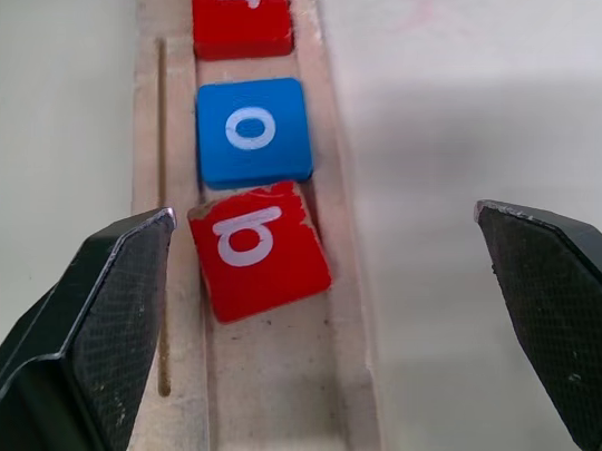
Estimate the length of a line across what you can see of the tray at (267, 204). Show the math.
Physical size ≈ 6.4 cm
Edge pixels: (133, 204), (349, 204)
Size in pixels = 349 − 133 = 216 px
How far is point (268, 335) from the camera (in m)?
0.118
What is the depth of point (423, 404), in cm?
11.4
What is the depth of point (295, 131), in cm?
13.0
